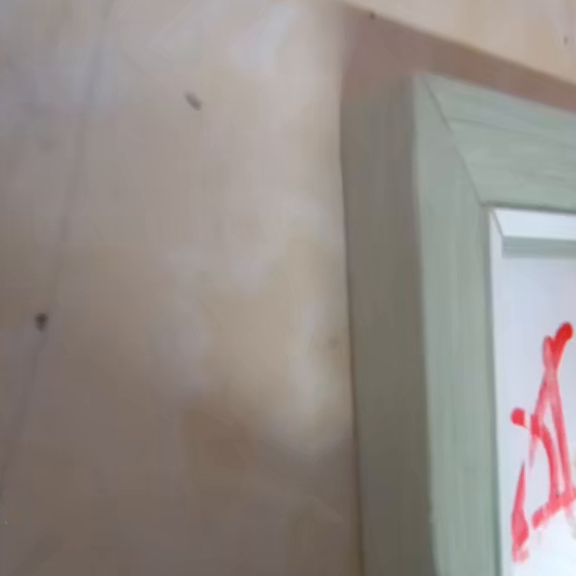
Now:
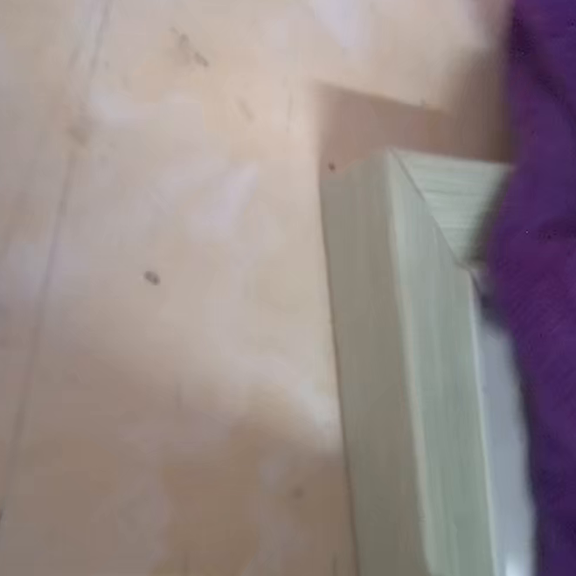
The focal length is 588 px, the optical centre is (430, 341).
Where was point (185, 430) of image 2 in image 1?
[225, 263]
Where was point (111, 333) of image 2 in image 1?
[153, 152]
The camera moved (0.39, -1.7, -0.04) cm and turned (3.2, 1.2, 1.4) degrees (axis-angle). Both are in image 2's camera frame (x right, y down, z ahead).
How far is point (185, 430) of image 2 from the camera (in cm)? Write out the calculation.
In image 1: (225, 263)
Lens distortion: small, but non-square pixels can throw off triangulation
Depth ~ 8.4 cm
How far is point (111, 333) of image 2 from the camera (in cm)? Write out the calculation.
In image 1: (153, 152)
Lens distortion: small, but non-square pixels can throw off triangulation
Depth ~ 7.7 cm
